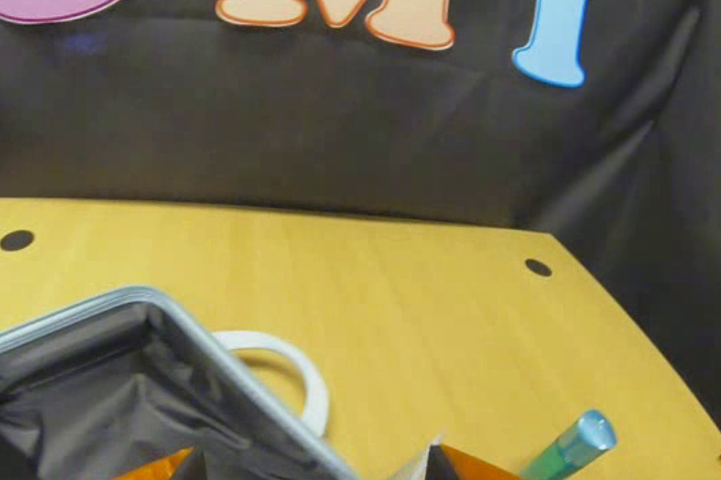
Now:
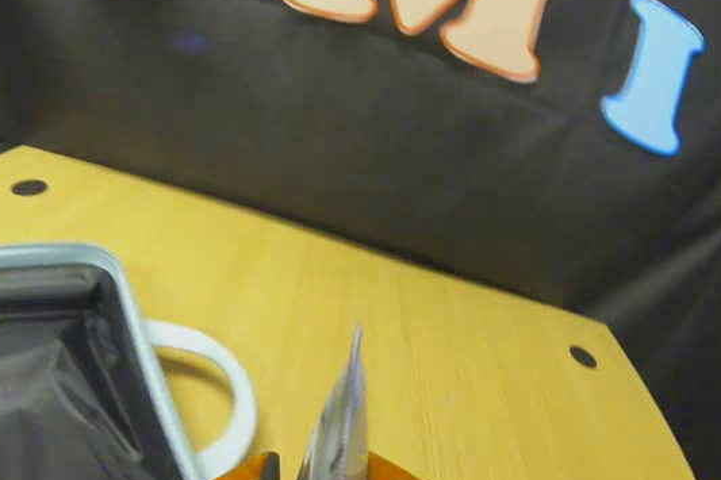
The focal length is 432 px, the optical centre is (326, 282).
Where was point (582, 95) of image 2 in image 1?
[495, 52]
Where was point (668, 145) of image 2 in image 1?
[576, 79]
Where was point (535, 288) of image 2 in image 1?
[483, 220]
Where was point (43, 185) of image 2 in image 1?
[29, 234]
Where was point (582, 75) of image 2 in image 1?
[492, 34]
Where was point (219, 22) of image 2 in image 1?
[159, 45]
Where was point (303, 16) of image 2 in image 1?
[240, 28]
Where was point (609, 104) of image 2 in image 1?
[519, 55]
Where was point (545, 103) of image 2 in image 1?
[464, 64]
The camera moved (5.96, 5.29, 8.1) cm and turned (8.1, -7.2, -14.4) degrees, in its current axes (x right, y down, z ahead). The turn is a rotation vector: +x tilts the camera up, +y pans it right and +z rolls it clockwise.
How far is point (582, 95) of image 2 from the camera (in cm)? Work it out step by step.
Same point in image 1: (495, 52)
Lens distortion: too large to triangulate
Depth ≈ 48.1 cm
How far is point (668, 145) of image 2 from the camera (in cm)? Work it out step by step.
Same point in image 1: (576, 79)
Lens distortion: too large to triangulate
Depth ≈ 49.7 cm
